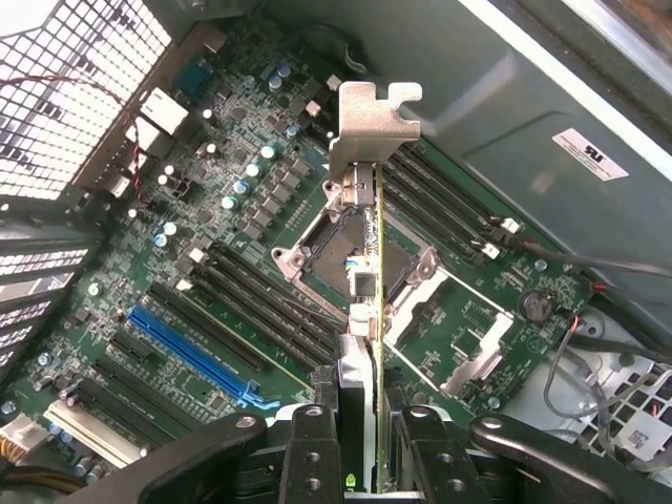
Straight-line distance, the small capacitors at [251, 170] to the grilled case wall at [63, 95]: 108 millimeters.
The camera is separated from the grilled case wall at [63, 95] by 185 millimeters.
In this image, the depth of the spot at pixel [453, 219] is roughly 274 millimeters.
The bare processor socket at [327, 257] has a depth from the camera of 274 millimeters.
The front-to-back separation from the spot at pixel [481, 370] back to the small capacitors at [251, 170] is 37 millimeters.
